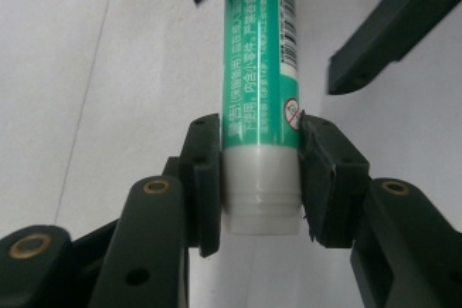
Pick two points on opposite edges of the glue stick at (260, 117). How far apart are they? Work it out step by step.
True size ~ 2.2 cm
Opposite edges: (223, 118), (300, 116)
Size in the image = sqrt((300 - 223)**2 + (118 - 116)**2) = 77 px
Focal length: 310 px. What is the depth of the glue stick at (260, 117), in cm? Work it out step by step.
Distance = focal length * true size / size in the image = 310 * 2.2 / 77 = 8.9 cm
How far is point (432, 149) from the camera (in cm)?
16.0
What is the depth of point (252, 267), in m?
0.144
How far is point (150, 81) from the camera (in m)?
0.150
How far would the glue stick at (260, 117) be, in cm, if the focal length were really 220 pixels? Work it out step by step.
Distance = focal length * true size / size in the image = 220 * 2.2 / 77 = 6.3 cm
